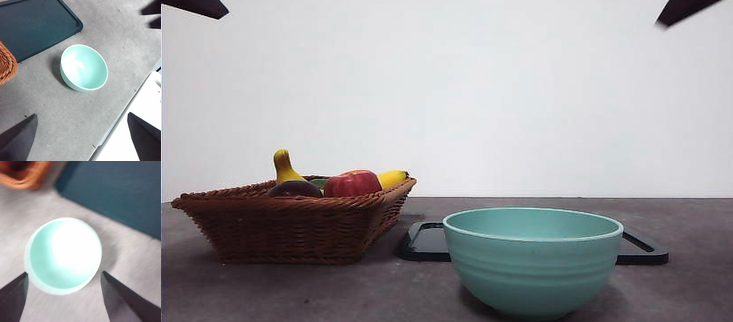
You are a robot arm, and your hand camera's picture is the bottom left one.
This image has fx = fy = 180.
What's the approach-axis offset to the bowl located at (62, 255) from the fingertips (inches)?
7.2
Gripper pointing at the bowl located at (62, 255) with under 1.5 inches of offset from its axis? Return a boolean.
False
